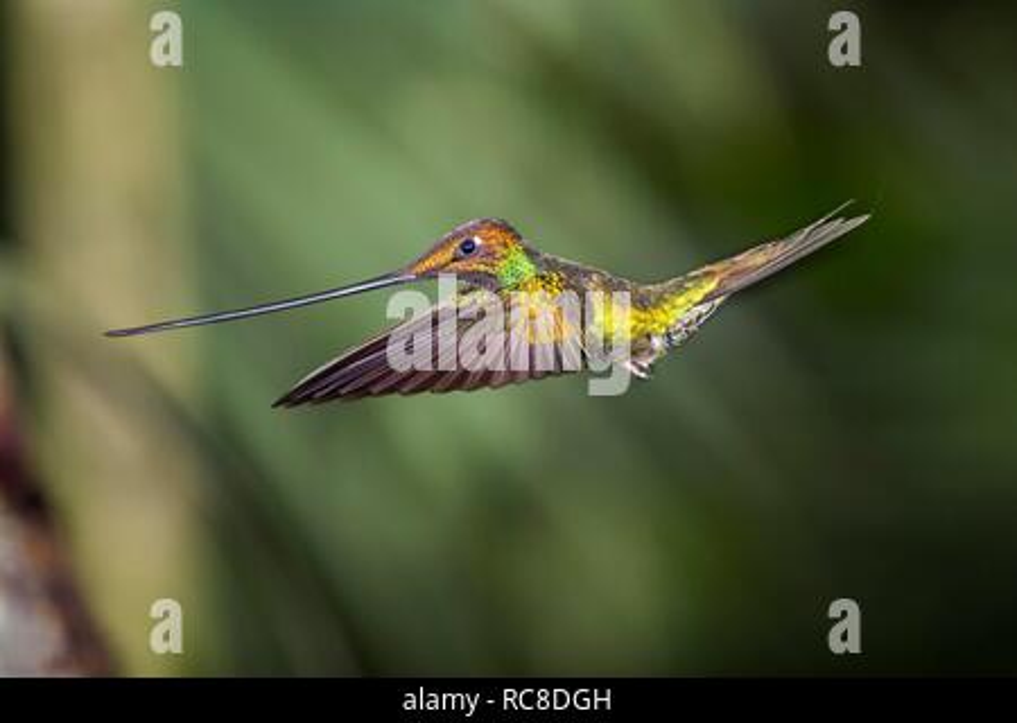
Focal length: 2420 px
**Question:** Depth reading at the hummingbird seen at [541, 283]? I need it in centimetres. Roughly is fine.
**Answer:** Approx. 67 cm

**Question:** Point [642, 310] vs point [163, 107]: is the first one nearer the camera? (Y/N)
**Answer:** Y

**Question:** What distance separates point [193, 285] from the camera? I need it in centimetres. Roughly is fine.
**Answer:** Approx. 88 cm

**Question:** What's the distance to point [129, 290] from the camera position? I need it in centimetres. Roughly is fine.
**Answer:** Approx. 87 cm

**Question:** What distance separates the hummingbird seen at [541, 283] from point [129, 290]? I need it in centimetres. Roughly is fine.
**Answer:** Approx. 25 cm

